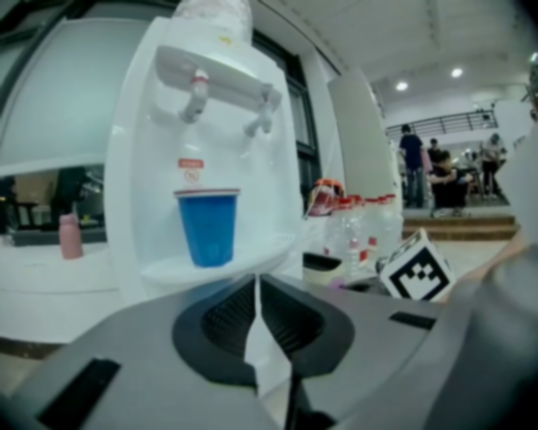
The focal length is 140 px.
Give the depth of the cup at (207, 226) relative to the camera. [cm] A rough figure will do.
13 centimeters

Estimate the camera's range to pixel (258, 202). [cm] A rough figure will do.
25 centimeters

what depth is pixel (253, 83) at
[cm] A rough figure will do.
20 centimeters

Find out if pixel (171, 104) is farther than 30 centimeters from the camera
nope

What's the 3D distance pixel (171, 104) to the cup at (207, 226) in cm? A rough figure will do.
18 centimeters

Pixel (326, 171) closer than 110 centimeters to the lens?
nope

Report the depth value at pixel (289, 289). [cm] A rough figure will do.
9 centimeters

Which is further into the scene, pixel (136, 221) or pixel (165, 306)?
pixel (136, 221)

